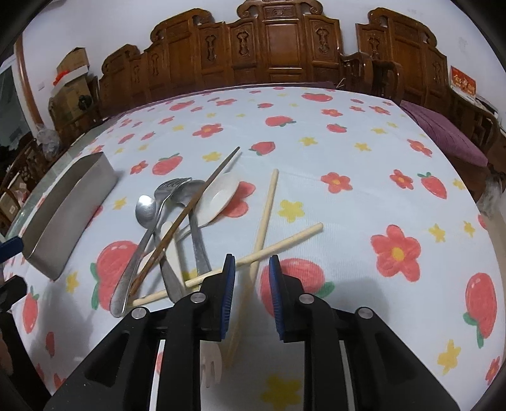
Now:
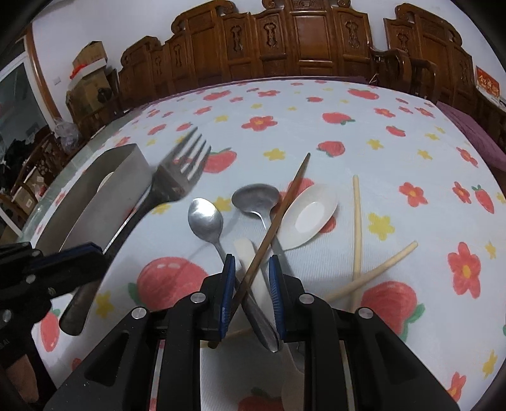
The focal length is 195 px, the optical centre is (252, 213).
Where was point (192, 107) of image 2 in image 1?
[158, 117]
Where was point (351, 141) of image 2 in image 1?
[283, 140]
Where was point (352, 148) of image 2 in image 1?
[282, 146]
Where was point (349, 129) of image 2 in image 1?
[286, 130]
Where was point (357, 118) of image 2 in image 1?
[298, 120]
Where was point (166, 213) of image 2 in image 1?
[123, 208]
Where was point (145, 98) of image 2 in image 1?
[123, 106]
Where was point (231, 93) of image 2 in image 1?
[194, 103]
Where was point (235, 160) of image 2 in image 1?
[180, 163]
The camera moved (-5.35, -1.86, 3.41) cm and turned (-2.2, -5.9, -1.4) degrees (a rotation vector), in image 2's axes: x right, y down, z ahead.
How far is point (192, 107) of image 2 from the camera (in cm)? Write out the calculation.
Same point in image 1: (158, 117)
Lens distortion: too large to triangulate
Depth by eye ≈ 43.1 cm
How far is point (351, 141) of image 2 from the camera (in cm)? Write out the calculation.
Same point in image 1: (283, 140)
Lens distortion: too large to triangulate
Depth by eye ≈ 21.6 cm
